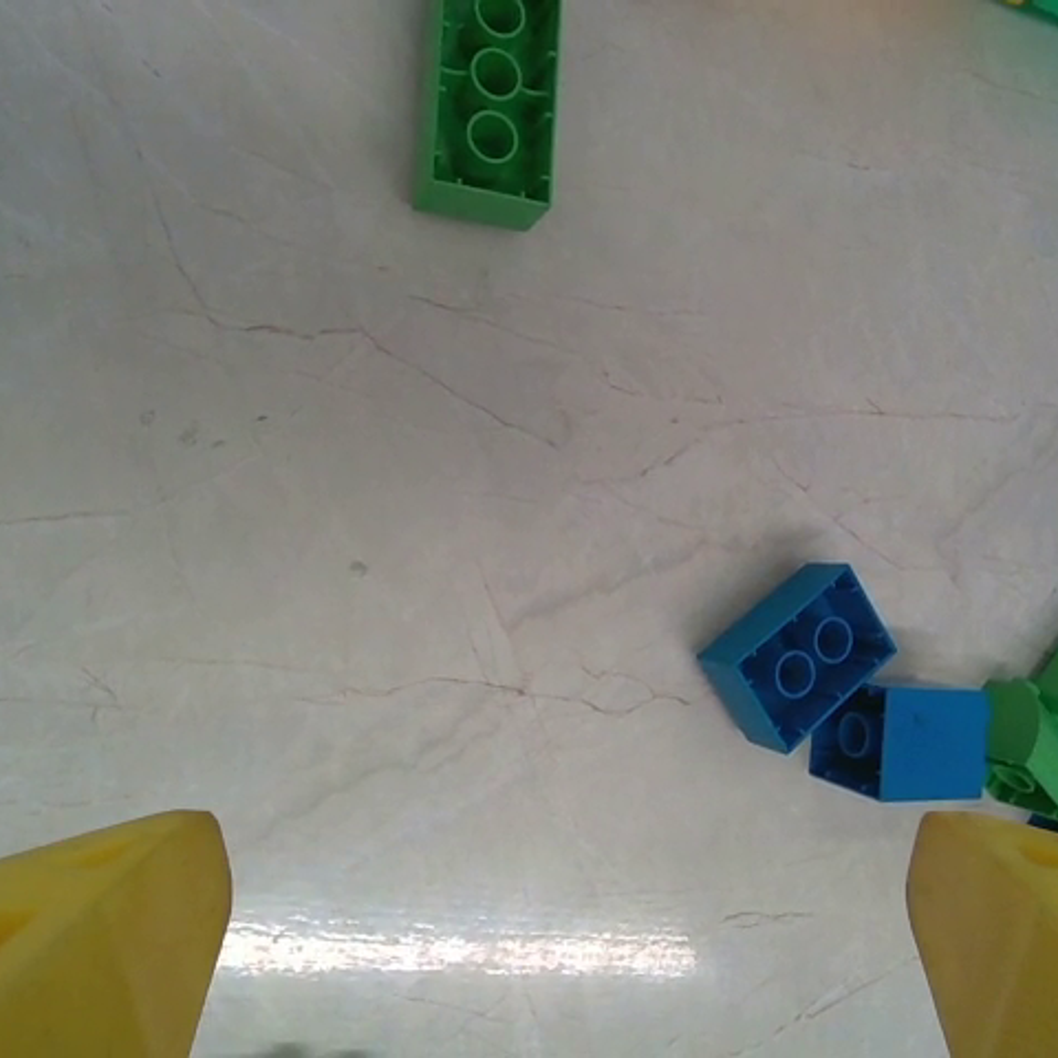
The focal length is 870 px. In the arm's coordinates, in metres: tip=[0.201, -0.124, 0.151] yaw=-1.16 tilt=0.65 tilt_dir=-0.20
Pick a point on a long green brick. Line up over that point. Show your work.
Long green brick: pixel (490, 111)
Spot straight below the gripper: (347, 705)
Offset right in the picture ≈ 0.028 m
Offset up in the picture ≈ 0.145 m
Picture right, in the arm's axes = (cos(yaw), sin(yaw)) = (cos(-1.16), sin(-1.16)) = (0.399, -0.917)
Picture up, in the arm's axes = (-sin(yaw), cos(yaw)) = (0.917, 0.399)
Move = offset right × picture right + offset up × picture up = 0.028 × (0.399, -0.917) + 0.145 × (0.917, 0.399) = (0.144, 0.032) m
New position = tip + move = (0.201, -0.124) + (0.144, 0.032) = (0.345, -0.092) m
Distance to move = √(0.144² + 0.032²) = 0.148 m
Lined up before the move (within 0.02 m)? 0.148 ≥ 0.02, so no
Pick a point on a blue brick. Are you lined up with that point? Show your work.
Blue brick: pixel (796, 653)
Spot straight below the gripper: (347, 705)
Offset right in the picture ≈ 0.120 m
Offset up in the picture ≈ 0.010 m
Picture right, in the arm's axes = (cos(yaw), sin(yaw)) = (cos(-1.16), sin(-1.16)) = (0.399, -0.917)
Picture up, in the arm's axes = (-sin(yaw), cos(yaw)) = (0.917, 0.399)
Move = offset right × picture right + offset up × picture up = 0.120 × (0.399, -0.917) + 0.010 × (0.917, 0.399) = (0.057, -0.106) m
New position = tip + move = (0.201, -0.124) + (0.057, -0.106) = (0.258, -0.230) m
Distance to move = √(0.057² + (-0.106)²) = 0.120 m
Lined up (within 0.02 m)? 0.120 ≥ 0.02, so no
